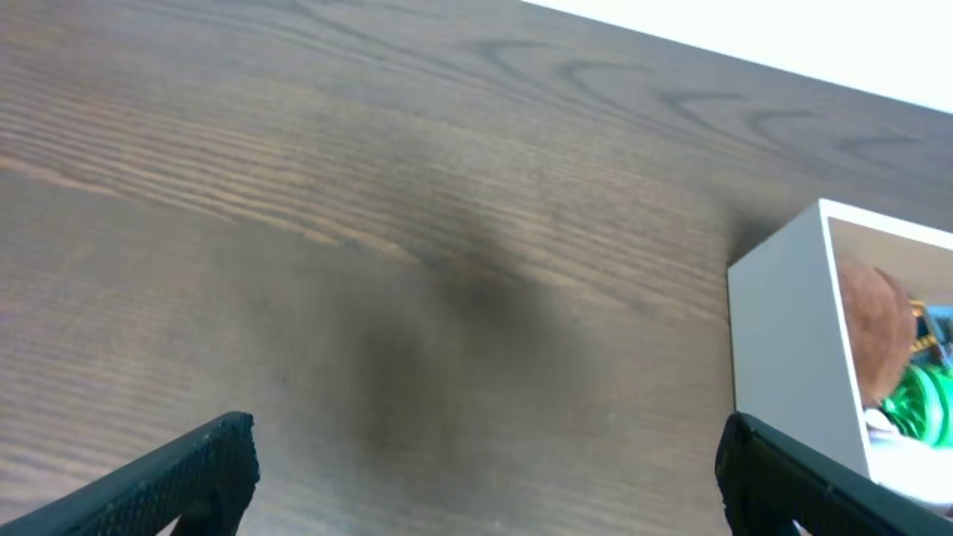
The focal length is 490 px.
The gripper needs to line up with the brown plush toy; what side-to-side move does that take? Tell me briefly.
Approximately 24.7 centimeters to the right.

